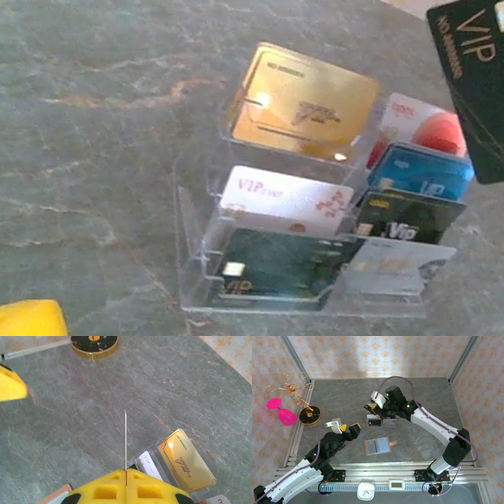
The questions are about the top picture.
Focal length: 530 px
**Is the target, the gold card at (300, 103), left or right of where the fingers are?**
Left.

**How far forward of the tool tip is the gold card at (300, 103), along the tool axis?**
22.7 centimetres.

